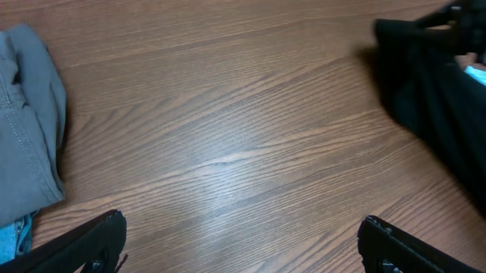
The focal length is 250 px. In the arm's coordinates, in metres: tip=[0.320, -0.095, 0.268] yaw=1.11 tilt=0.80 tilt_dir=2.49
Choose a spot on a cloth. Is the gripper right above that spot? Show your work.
Cloth: pixel (33, 94)
Where the gripper would land: (205, 220)
Offset right in the picture ~ -0.217 m
Offset up in the picture ~ 0.141 m
Picture right, in the arm's axes = (cos(yaw), sin(yaw)) = (cos(1.11), sin(1.11)) = (0.445, 0.896)
Picture up, in the arm's axes = (-sin(yaw), cos(yaw)) = (-0.896, 0.445)
Move = offset right * picture right + offset up * picture up = -0.217 * (0.445, 0.896) + 0.141 * (-0.896, 0.445) = (-0.223, -0.132) m
Goal = tip + move = (0.320, -0.095) + (-0.223, -0.132) = (0.097, -0.227) m
Length of the move = sqrt((-0.223)**2 + (-0.132)**2) = 0.259 m
Lined up (within 0.02 m)? 0.259 >= 0.02, so no
